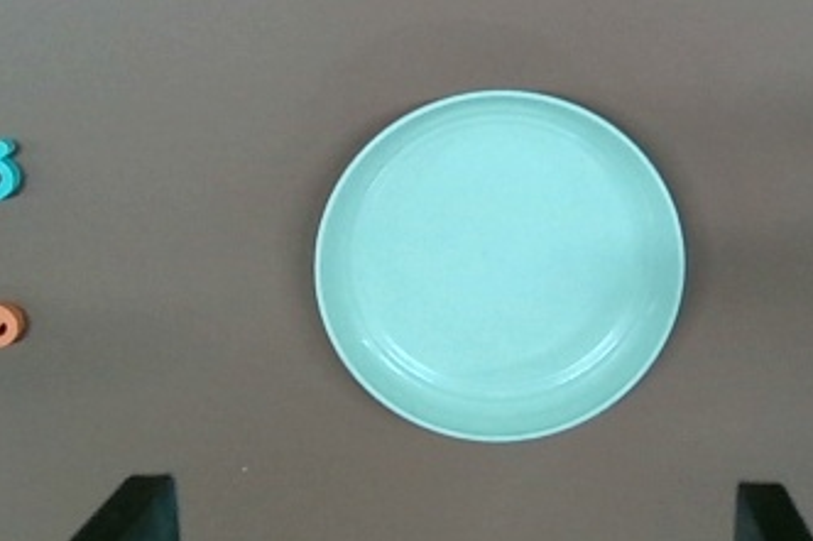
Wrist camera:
<question>Would the blue plate go between two walls 10 cm apart? (yes/no)</question>
<answer>no</answer>
<question>Depth estimate for the blue plate, please.</question>
<answer>52.7 cm</answer>
